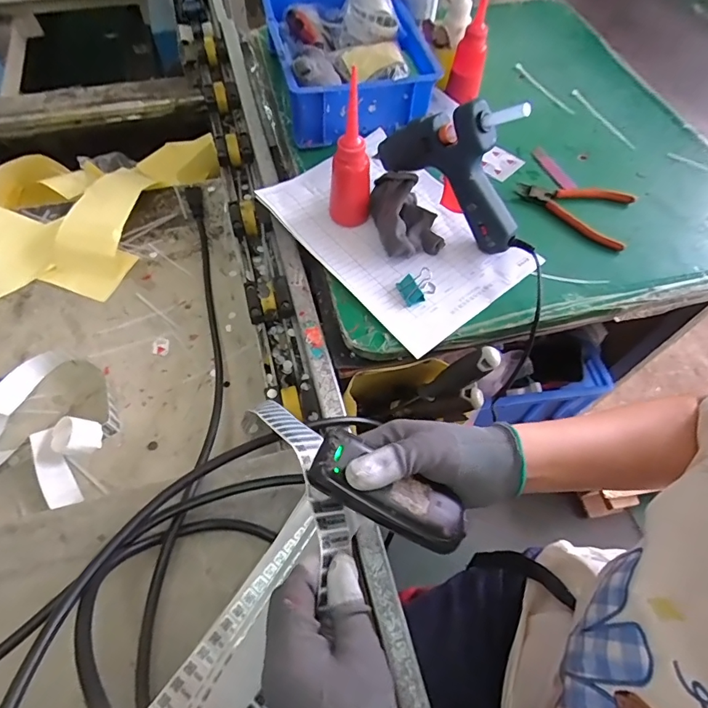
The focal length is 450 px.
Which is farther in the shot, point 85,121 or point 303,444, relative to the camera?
point 85,121

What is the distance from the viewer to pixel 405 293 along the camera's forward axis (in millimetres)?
498

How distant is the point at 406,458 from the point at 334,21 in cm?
74.6

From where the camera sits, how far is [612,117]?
686 mm

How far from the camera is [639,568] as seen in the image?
256 mm

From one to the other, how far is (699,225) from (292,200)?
519 mm

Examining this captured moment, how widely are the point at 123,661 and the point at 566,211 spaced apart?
647 millimetres

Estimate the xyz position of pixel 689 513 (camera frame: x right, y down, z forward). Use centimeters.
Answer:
(18.5, 8.8, 24.6)

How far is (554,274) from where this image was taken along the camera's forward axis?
51.4 cm

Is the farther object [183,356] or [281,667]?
[183,356]

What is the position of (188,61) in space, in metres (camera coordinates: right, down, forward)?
(-0.329, -0.579, 0.883)

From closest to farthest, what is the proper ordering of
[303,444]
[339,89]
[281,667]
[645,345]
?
1. [281,667]
2. [303,444]
3. [339,89]
4. [645,345]

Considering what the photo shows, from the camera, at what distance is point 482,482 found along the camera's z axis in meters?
0.31

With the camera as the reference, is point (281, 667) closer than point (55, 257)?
Yes

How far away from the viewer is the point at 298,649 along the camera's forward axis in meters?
0.25

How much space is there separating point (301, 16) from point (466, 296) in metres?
0.52

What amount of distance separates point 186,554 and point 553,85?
2.703 feet

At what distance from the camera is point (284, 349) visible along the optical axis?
548 millimetres

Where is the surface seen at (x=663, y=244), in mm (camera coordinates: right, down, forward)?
(382, -135, 549)

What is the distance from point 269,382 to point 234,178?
1.203 feet

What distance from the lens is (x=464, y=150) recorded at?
1.538ft

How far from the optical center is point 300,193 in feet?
1.88

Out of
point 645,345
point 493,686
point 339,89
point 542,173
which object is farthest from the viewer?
point 645,345
